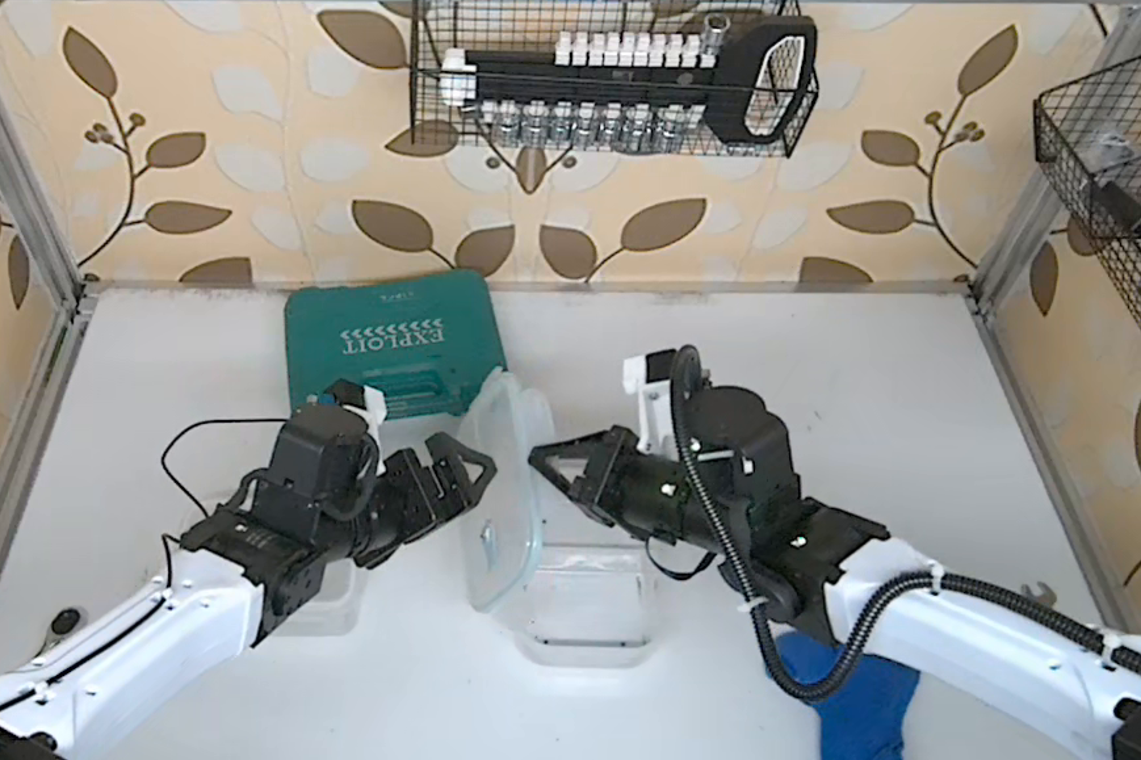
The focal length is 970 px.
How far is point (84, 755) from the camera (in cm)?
46.6
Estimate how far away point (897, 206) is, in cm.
117.2
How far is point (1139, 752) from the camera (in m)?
0.432
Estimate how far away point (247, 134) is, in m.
1.096
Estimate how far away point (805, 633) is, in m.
0.628
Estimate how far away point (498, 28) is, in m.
0.960
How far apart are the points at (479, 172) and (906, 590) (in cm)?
72.2
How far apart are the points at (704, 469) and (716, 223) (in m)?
0.625
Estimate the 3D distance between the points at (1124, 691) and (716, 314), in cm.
78.6
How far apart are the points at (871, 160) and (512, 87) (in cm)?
49.4
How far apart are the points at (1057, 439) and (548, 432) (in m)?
0.712
